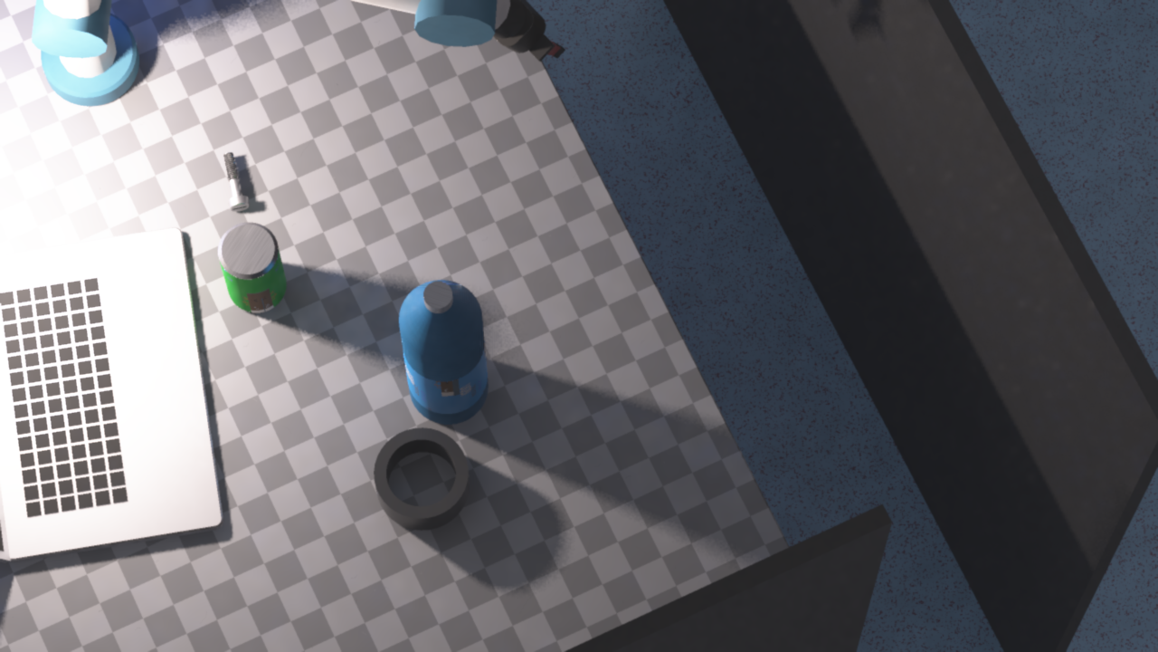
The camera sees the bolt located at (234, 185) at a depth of 4.24 meters.
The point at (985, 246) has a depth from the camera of 4.11 meters.
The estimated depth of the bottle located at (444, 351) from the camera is 3.94 meters.
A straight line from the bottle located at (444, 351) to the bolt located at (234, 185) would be 0.43 meters long.
